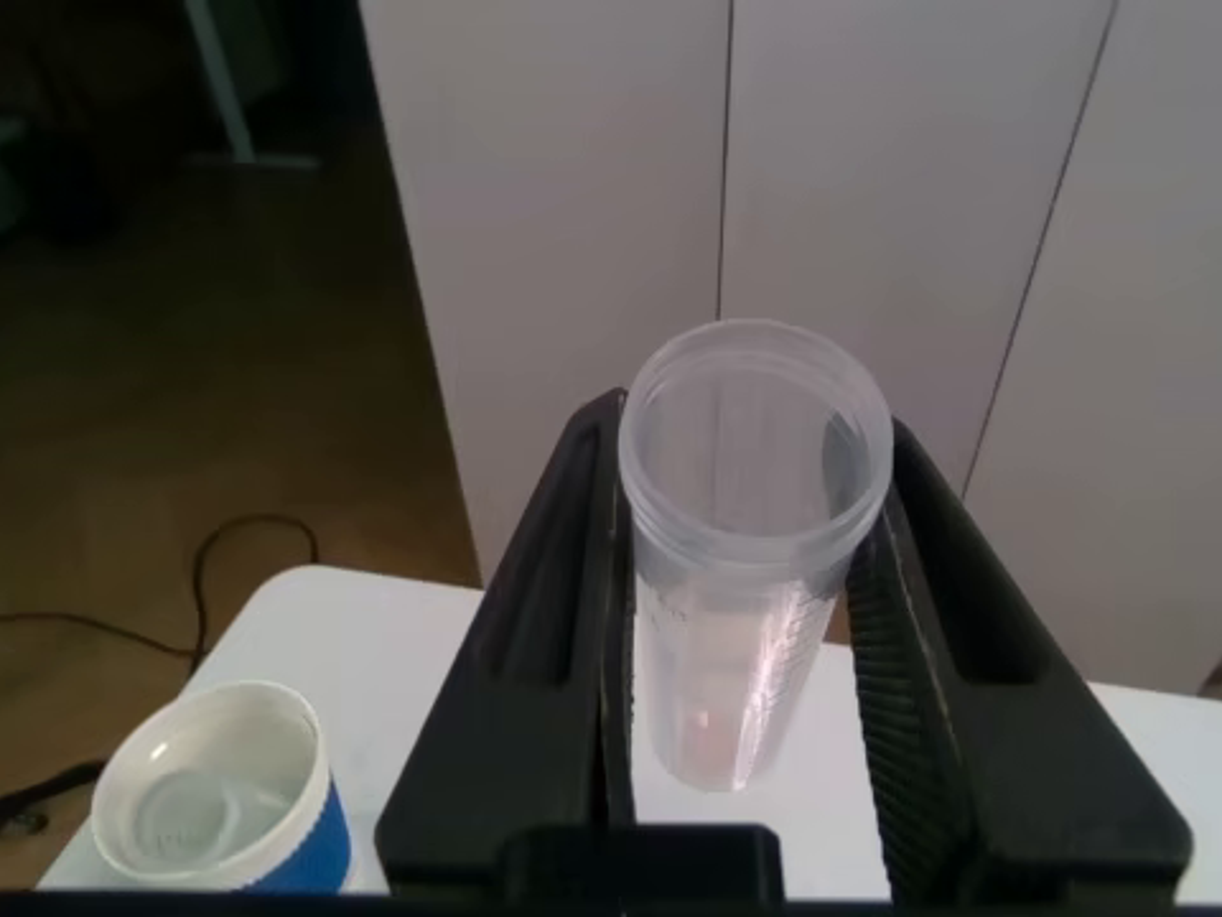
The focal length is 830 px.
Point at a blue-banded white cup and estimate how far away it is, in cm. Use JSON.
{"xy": [217, 813], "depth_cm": 28.5}
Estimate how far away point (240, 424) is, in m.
1.85
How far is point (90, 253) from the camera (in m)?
2.49
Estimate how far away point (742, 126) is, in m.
0.99
